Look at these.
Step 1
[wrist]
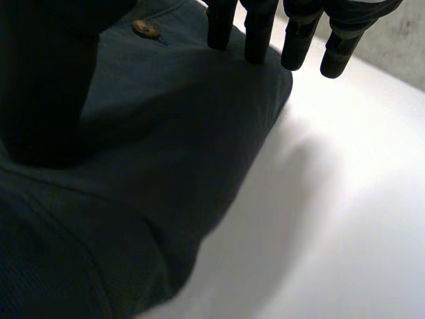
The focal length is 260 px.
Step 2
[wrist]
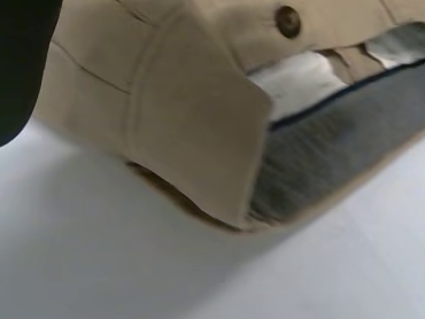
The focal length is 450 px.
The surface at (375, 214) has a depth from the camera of 0.218 metres.
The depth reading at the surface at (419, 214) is 0.232 metres.
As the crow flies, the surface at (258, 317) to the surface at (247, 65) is 0.118 metres.
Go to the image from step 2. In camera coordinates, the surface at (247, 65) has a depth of 0.225 metres.
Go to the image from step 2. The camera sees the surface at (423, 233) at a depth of 0.225 metres.
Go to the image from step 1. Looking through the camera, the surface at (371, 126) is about 0.276 metres away.
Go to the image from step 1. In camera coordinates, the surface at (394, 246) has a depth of 0.160 metres.
